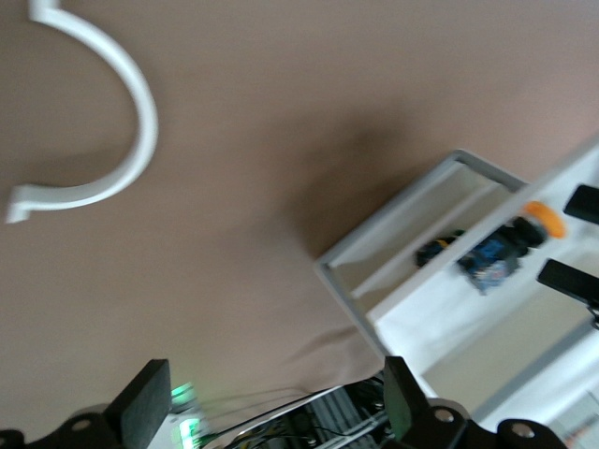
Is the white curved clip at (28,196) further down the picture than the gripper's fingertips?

No.

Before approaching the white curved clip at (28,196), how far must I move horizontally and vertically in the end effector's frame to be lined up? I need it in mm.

Move the gripper 230 millimeters to the left and 77 millimeters up.

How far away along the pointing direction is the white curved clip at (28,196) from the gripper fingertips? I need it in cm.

15.8 centimeters forward.

